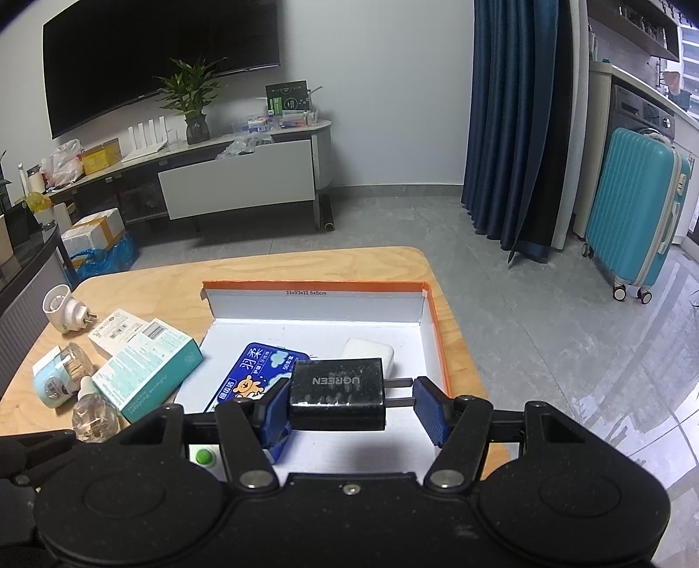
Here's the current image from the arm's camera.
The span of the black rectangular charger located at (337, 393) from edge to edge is 4 cm.
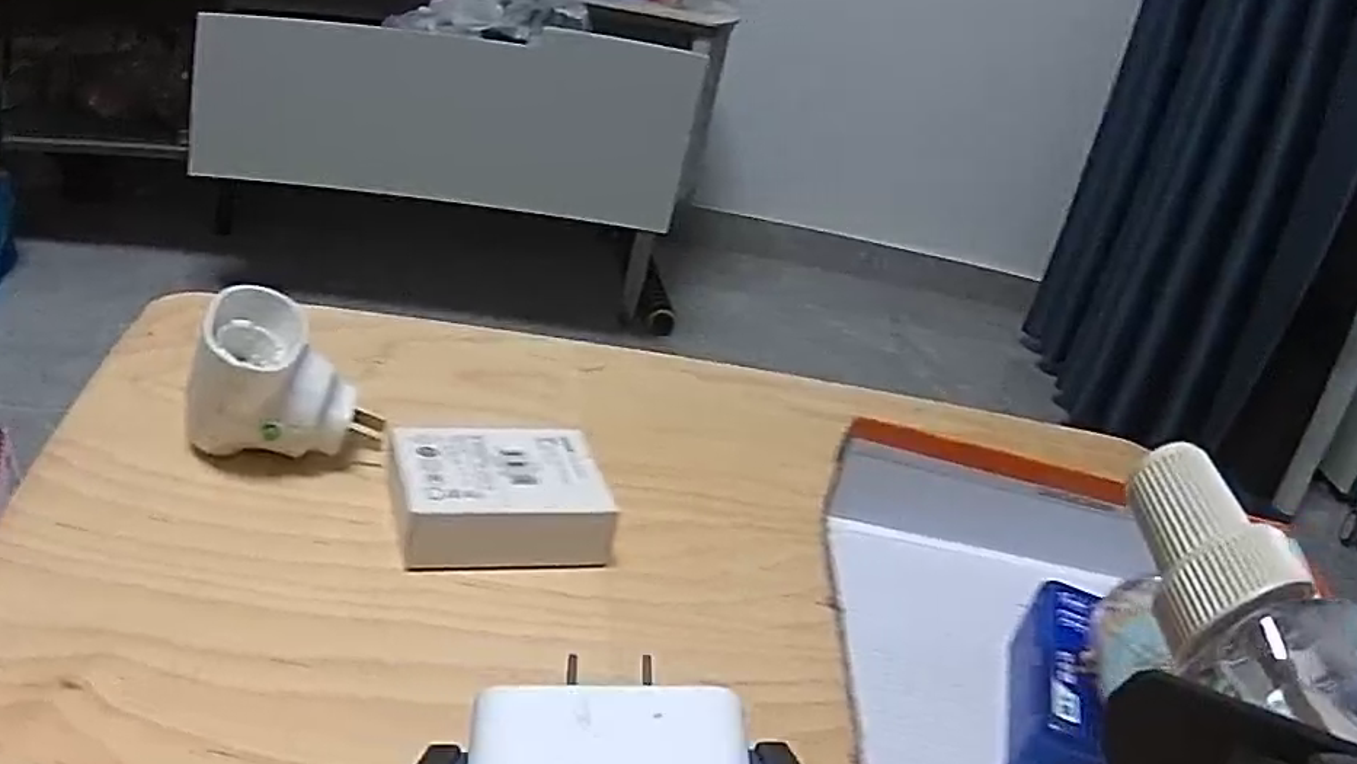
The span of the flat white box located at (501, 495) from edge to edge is 8 cm.
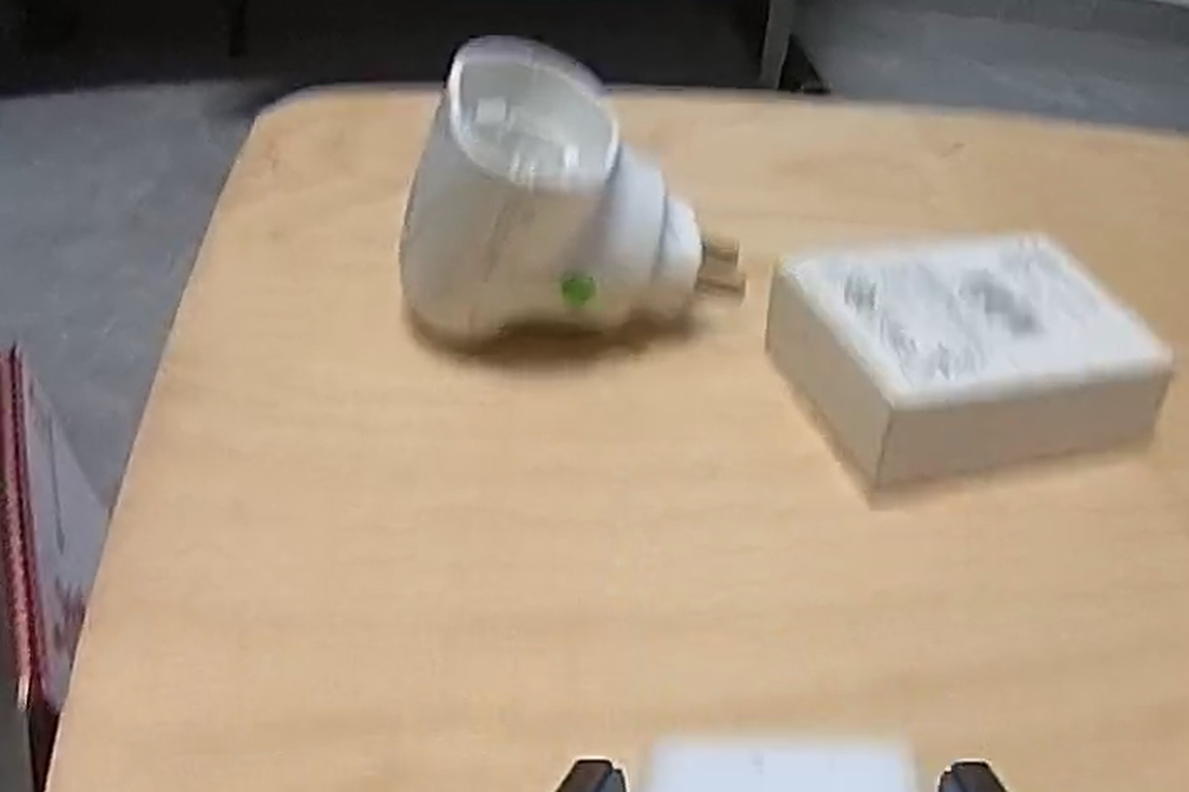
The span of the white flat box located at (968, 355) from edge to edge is 8 cm.
